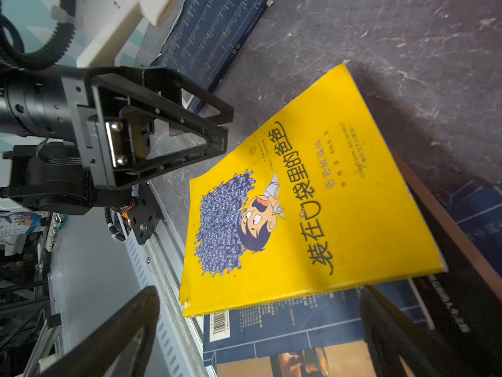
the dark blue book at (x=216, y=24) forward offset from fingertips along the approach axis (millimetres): 288
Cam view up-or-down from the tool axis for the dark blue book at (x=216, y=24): up
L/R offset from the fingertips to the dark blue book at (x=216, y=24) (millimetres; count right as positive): -64
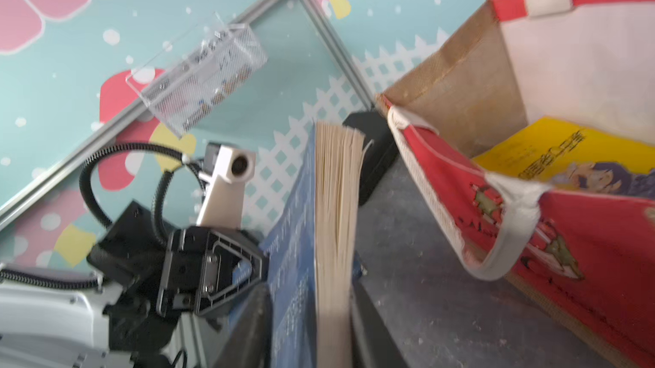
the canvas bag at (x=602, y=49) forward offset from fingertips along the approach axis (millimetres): 230
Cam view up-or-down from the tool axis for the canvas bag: up
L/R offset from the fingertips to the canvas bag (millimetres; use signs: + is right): 283
